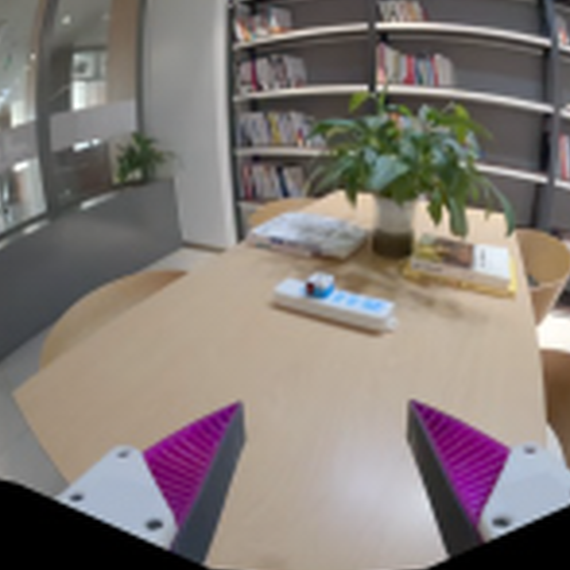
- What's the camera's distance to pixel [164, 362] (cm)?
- 46.7cm.
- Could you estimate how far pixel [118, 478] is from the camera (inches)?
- 3.3in.
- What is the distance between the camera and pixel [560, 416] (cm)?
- 40.9cm.
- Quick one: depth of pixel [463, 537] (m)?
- 0.062m.
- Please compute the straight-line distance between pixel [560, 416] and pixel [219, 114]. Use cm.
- 249.2cm.
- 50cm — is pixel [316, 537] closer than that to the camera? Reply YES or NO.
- YES.
